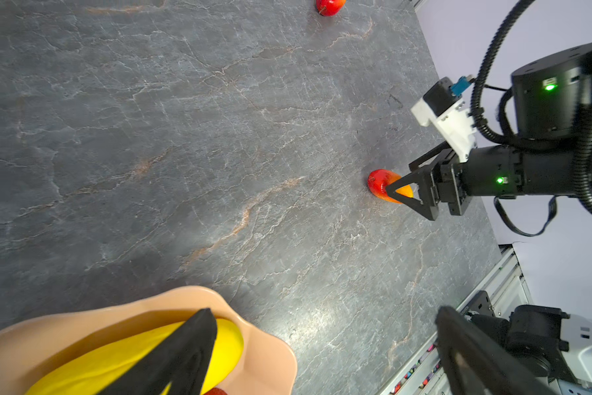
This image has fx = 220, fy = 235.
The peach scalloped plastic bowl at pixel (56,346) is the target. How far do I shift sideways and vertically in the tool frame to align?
16.7 centimetres to the left and 5.7 centimetres down

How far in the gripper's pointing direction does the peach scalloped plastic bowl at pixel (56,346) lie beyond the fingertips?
around 2.8 centimetres

